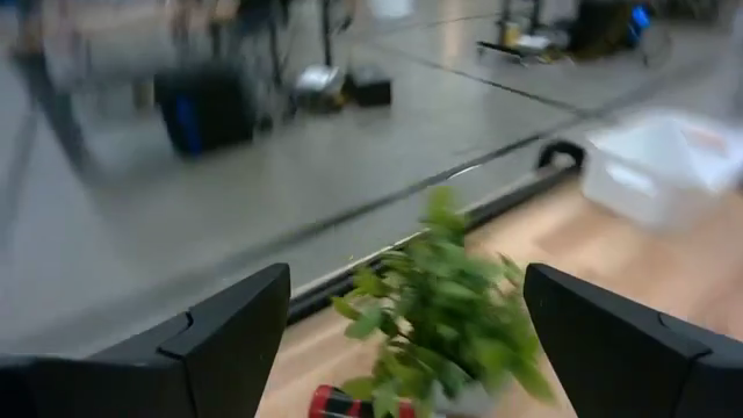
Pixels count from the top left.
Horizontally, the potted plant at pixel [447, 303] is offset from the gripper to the right.
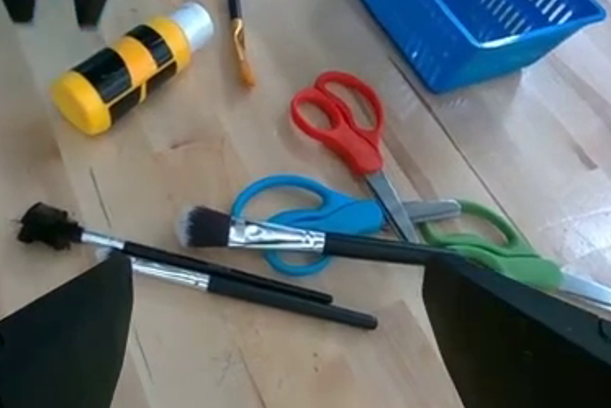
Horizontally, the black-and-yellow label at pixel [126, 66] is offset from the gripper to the left.
